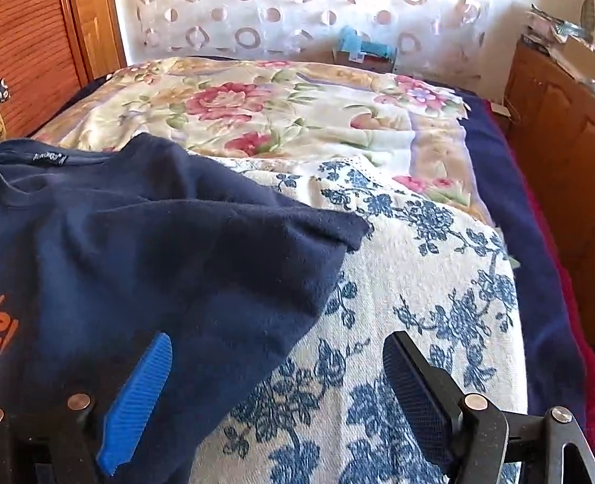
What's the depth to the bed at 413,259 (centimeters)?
21 centimeters
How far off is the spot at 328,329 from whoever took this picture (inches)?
7 inches
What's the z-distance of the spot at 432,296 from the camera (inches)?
8 inches
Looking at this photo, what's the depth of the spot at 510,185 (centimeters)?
73 centimeters
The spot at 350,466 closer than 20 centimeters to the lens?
Yes
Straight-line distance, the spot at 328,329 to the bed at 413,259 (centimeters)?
8 centimeters
